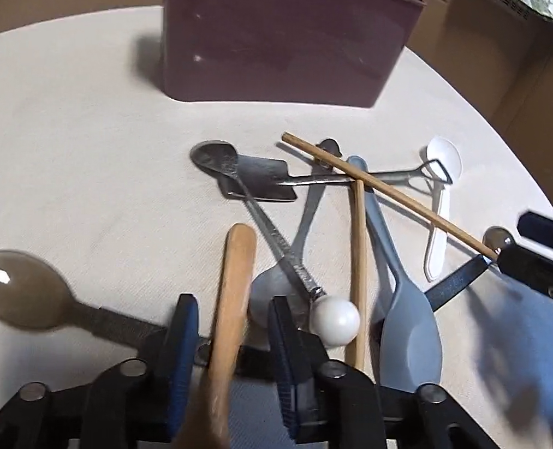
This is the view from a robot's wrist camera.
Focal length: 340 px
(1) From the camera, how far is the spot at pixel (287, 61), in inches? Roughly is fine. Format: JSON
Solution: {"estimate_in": 8}
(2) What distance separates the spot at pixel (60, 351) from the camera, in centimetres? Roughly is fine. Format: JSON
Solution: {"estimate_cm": 10}
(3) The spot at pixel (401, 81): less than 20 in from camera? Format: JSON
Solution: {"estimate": true}
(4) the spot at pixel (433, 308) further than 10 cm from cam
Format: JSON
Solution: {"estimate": true}
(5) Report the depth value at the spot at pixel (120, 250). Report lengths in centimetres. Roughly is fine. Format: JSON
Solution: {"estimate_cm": 14}
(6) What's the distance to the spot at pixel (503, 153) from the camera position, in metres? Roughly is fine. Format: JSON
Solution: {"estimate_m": 0.31}
